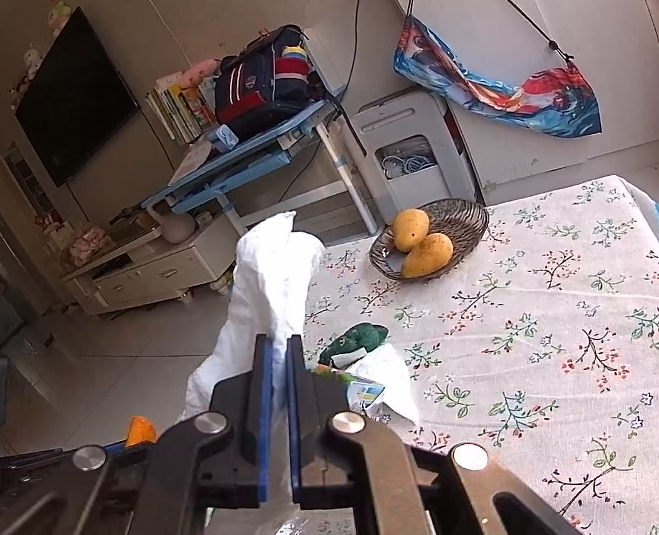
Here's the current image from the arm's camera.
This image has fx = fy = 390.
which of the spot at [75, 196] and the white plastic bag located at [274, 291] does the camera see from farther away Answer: the spot at [75, 196]
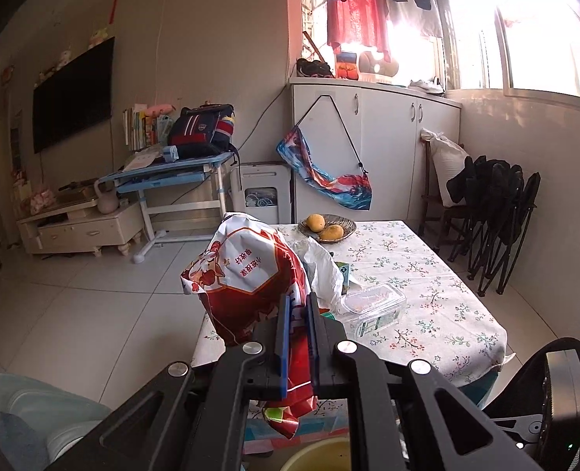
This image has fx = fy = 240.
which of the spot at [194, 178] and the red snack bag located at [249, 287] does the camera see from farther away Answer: the spot at [194, 178]
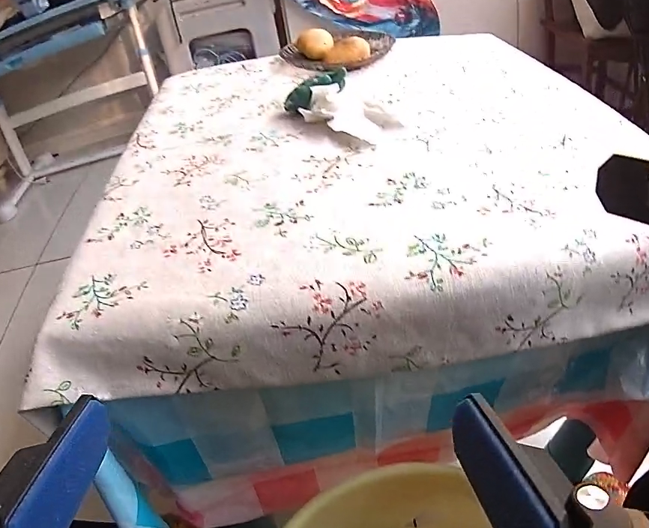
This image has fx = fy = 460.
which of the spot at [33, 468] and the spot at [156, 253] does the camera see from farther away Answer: the spot at [156, 253]
